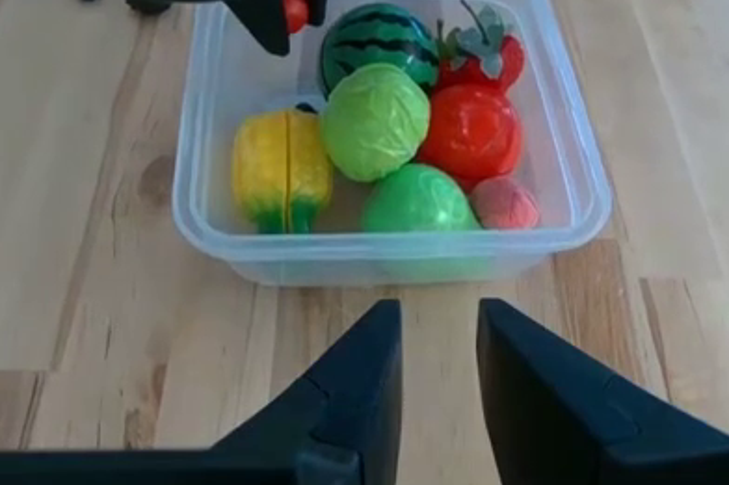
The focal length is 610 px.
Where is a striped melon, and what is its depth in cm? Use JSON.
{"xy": [376, 34], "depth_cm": 29.4}
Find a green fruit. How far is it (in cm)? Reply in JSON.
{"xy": [376, 106], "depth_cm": 25.6}
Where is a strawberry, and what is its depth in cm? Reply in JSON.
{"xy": [480, 51], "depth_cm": 30.3}
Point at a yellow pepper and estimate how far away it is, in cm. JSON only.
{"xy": [281, 171], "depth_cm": 26.7}
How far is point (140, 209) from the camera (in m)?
0.300
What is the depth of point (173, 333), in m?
0.268
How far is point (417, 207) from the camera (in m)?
0.252
